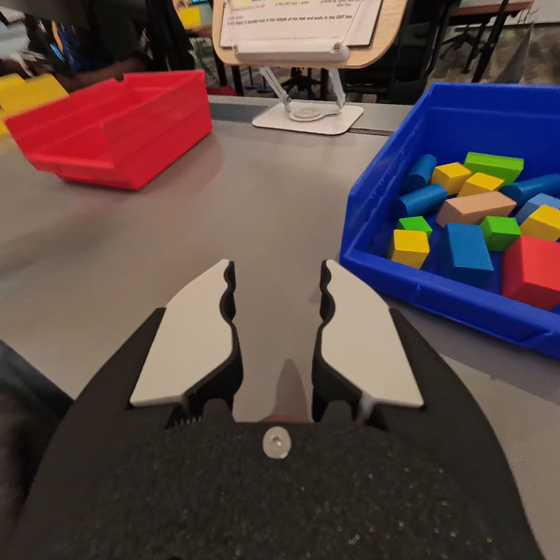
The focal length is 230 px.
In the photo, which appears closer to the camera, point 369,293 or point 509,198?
point 369,293

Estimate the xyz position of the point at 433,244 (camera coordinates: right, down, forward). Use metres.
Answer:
(0.173, -0.040, 0.265)

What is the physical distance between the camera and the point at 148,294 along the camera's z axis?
25.8 centimetres

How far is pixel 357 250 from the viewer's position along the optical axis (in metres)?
0.20

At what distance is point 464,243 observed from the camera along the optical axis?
220mm

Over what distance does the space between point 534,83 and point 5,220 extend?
4174 mm

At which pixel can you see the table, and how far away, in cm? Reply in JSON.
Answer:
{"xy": [212, 227], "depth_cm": 32.3}

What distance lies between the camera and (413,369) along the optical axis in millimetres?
69

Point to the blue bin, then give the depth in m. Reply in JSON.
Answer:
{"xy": [379, 206], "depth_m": 0.240}

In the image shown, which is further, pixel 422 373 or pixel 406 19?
pixel 406 19

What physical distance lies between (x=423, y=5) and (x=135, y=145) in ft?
5.47

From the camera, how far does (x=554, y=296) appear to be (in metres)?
0.19

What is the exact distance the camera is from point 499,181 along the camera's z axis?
0.28m

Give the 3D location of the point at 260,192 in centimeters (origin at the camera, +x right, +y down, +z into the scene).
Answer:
(-3.0, -13.7, 36.8)

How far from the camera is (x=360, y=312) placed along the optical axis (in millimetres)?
90

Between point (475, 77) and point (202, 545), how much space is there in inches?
81.43

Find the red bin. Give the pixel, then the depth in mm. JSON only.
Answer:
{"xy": [121, 136], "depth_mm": 342}

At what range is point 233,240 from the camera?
0.992 feet

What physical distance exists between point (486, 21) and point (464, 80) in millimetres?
1425

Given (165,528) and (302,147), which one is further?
(302,147)
